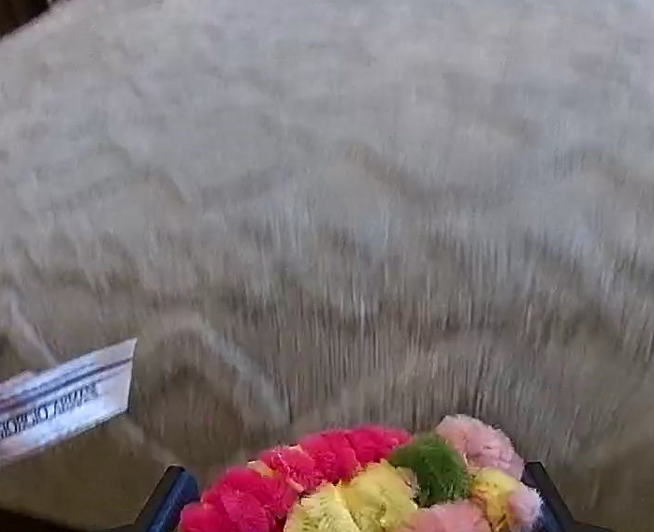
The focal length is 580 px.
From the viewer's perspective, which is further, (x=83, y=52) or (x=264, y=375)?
(x=83, y=52)

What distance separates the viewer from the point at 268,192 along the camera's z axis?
0.22 metres

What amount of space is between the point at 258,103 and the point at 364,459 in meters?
0.23

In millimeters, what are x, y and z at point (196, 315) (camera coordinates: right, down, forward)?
(-46, 17, 199)

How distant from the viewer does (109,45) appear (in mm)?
492

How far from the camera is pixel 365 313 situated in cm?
18.2

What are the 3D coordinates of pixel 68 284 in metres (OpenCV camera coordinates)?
(-0.106, 0.005, 0.221)

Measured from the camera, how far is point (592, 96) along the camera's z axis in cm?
23.7

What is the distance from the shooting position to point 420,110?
251mm

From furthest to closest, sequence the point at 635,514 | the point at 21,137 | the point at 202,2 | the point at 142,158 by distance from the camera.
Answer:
the point at 202,2 > the point at 21,137 > the point at 142,158 > the point at 635,514

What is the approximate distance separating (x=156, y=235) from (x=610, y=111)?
0.645ft

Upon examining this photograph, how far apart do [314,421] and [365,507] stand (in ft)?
0.32

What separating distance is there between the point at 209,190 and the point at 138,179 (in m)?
0.05

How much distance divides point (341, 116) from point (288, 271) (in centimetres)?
10.1

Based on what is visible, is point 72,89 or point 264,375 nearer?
point 264,375

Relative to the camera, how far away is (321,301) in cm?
18.6

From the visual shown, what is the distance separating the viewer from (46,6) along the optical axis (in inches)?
56.28

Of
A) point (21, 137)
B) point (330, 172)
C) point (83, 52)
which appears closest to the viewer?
point (330, 172)

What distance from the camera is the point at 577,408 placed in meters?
0.16

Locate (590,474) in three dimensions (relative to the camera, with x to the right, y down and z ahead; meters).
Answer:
(0.085, 0.065, 0.163)

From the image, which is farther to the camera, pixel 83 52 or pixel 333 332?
pixel 83 52

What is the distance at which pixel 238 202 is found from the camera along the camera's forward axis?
0.22m

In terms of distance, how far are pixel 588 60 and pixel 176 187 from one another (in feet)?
0.73
